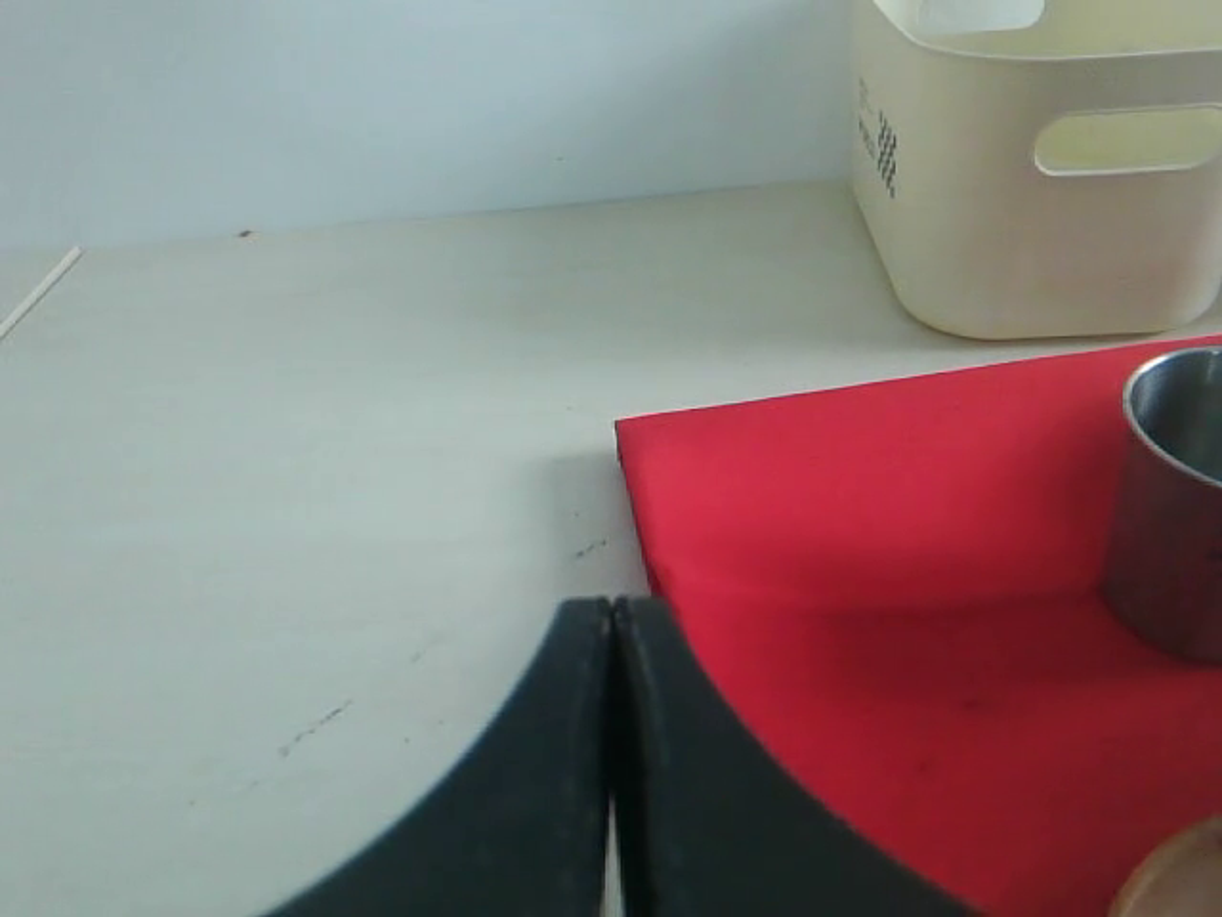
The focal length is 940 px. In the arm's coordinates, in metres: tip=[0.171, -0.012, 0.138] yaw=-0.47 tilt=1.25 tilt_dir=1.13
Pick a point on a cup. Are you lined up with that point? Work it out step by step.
Cup: pixel (1169, 499)
Where the gripper would land if it went straight down: below the image
Error right in the image ≈ 0.153 m
Error up in the image ≈ 0.126 m
Image right, in the arm's axes = (cos(yaw), sin(yaw)) = (cos(-0.47), sin(-0.47)) = (0.892, -0.453)
Image up, in the arm's axes = (-sin(yaw), cos(yaw)) = (0.453, 0.892)
Move = error right × image right + error up × image up = 0.153 × (0.892, -0.453) + 0.126 × (0.453, 0.892) = (0.194, 0.043) m
New position = tip + move = (0.171, -0.012) + (0.194, 0.043) = (0.365, 0.031) m
Distance to move = √(0.194² + 0.043²) = 0.199 m
Lined up (within 0.02 m)? 0.199 ≥ 0.02, so no
